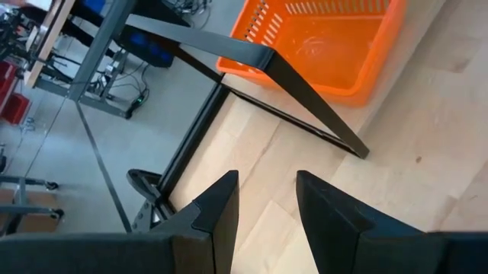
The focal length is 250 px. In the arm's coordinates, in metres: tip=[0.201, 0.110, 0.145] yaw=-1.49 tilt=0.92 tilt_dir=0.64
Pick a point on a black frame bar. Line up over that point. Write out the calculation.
Black frame bar: pixel (305, 91)
Spot straight below the gripper: (356, 214)
Error right in the picture ~ 0.014 m (as if seen from straight overhead; perspective puts the point's pixel left of the landing spot)
Error up in the picture ~ 0.052 m
Picture right, in the arm's axes = (cos(yaw), sin(yaw)) = (cos(-1.49), sin(-1.49)) = (0.081, -0.997)
Picture up, in the arm's axes = (-sin(yaw), cos(yaw)) = (0.997, 0.081)
Move = error right * picture right + error up * picture up = 0.014 * (0.081, -0.997) + 0.052 * (0.997, 0.081) = (0.053, -0.010) m
Target = tip + move = (0.201, 0.110) + (0.053, -0.010) = (0.254, 0.100) m
Length of the move = sqrt(0.053**2 + (-0.010)**2) = 0.054 m
Lined up before moving (within 0.02 m)? 0.054 >= 0.02, so no
